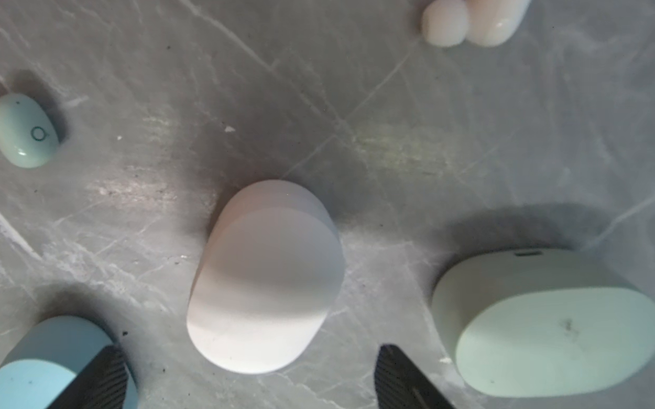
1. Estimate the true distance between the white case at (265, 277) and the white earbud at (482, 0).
8.7 cm.
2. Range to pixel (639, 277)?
15.7 cm.
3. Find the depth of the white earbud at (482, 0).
9.4 cm.
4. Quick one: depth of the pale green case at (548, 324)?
12.3 cm.
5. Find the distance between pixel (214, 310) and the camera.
9.9 cm.
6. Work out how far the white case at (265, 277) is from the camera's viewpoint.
9.8 cm.
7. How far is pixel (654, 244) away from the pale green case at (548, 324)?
5.9 cm.
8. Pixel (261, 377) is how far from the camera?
15.4 cm.
